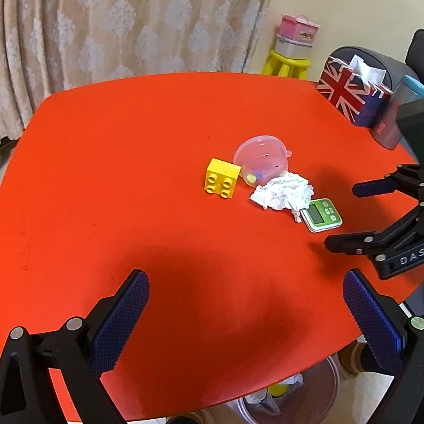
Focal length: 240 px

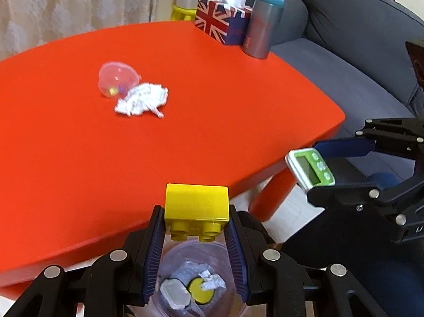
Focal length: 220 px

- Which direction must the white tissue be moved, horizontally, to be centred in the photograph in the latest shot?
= right
